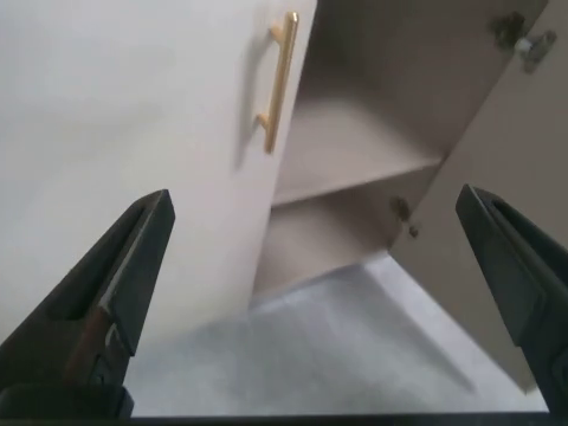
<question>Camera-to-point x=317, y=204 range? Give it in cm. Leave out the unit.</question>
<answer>98.9</answer>
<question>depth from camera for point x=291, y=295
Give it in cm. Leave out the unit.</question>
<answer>94.8</answer>
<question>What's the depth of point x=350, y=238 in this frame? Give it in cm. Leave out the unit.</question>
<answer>96.0</answer>
